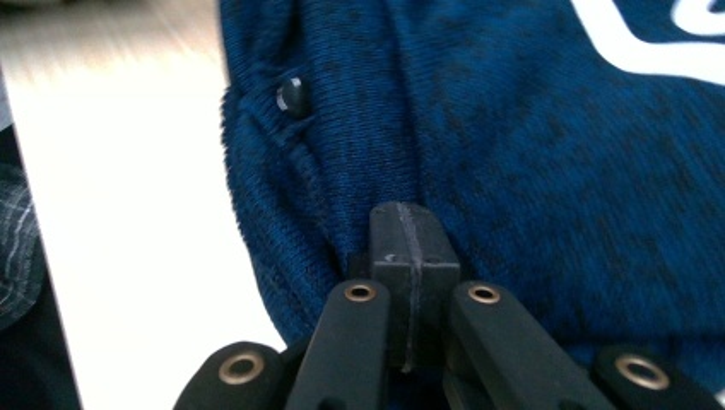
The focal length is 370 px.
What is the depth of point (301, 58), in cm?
15.4
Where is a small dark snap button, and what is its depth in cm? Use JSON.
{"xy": [293, 96], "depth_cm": 13.8}
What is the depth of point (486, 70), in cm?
13.9
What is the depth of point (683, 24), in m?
0.152
